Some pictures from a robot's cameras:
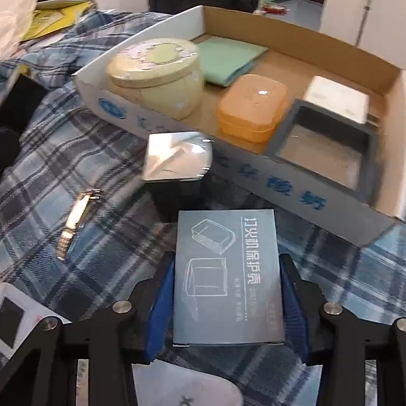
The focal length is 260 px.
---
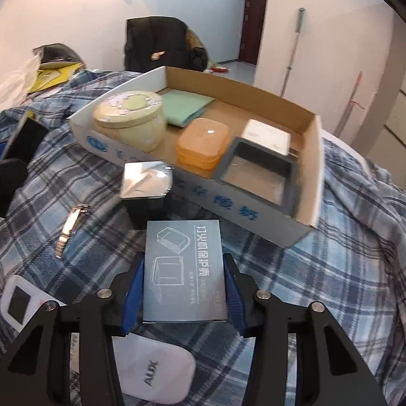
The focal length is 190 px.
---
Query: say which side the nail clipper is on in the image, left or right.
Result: left
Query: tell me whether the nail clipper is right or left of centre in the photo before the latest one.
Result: left
